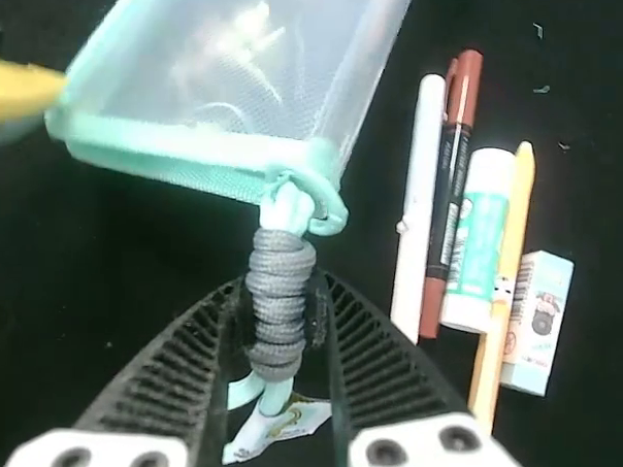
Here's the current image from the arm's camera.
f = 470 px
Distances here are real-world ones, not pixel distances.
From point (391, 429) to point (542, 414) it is 16.1 centimeters.
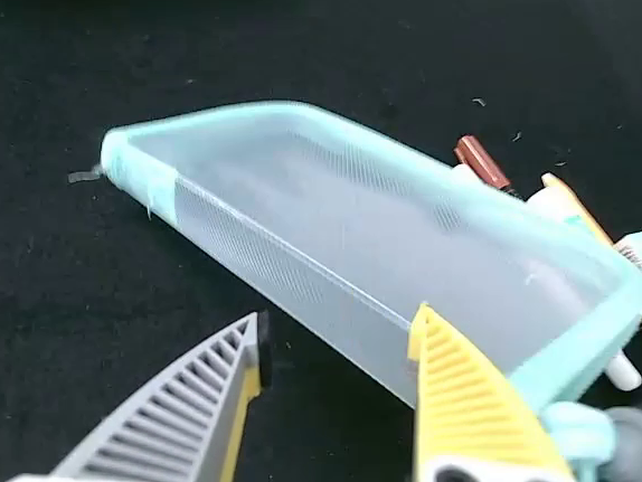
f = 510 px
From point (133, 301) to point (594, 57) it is 36.7 centimeters.
